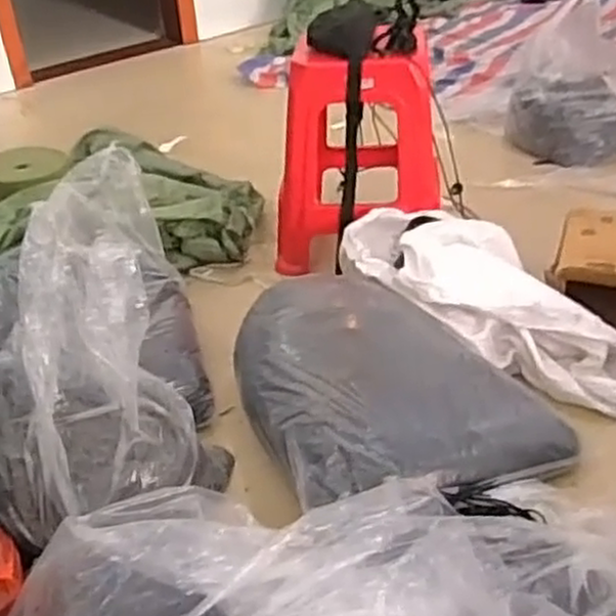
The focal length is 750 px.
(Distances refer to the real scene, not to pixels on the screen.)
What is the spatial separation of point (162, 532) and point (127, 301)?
413 mm

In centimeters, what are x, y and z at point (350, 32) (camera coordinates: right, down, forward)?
(8.9, -60.7, 178.7)

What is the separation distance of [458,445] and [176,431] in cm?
45.0

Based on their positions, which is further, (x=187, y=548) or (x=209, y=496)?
(x=209, y=496)

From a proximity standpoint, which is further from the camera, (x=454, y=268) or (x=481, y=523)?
(x=454, y=268)

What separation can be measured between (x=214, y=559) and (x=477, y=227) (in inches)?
37.09

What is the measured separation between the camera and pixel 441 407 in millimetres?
1207

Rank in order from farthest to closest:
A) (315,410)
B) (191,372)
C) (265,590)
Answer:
(191,372) > (315,410) > (265,590)

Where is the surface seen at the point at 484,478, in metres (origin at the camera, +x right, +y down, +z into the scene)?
(0.273, 0.265, 1.170)

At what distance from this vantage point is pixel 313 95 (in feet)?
5.81

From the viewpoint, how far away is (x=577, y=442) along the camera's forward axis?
131.6 cm

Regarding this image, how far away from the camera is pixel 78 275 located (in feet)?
3.87

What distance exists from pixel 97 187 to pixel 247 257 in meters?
0.48

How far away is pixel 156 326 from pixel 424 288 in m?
0.55

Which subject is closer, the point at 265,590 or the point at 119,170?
the point at 265,590

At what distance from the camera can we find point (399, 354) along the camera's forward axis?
4.237 feet

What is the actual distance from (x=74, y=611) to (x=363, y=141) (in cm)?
162.1

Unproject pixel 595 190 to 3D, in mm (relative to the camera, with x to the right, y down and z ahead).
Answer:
(802, -320, 2257)

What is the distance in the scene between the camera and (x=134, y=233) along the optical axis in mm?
1663

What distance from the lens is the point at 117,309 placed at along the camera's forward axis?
120.8cm

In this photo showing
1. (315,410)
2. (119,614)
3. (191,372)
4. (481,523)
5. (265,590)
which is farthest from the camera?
(191,372)

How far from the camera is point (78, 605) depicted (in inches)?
35.36

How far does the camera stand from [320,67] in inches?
69.64
